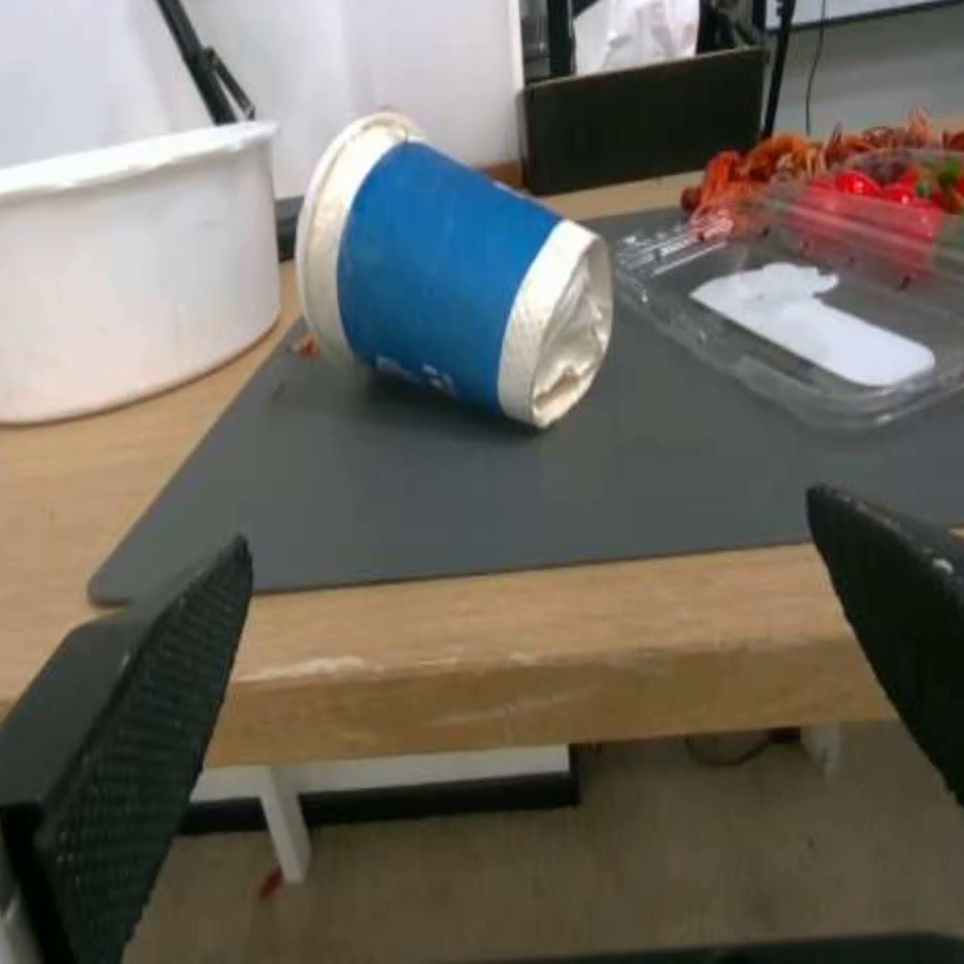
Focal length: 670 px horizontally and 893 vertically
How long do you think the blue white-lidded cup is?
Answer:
132 millimetres
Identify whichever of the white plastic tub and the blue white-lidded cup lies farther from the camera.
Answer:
the white plastic tub
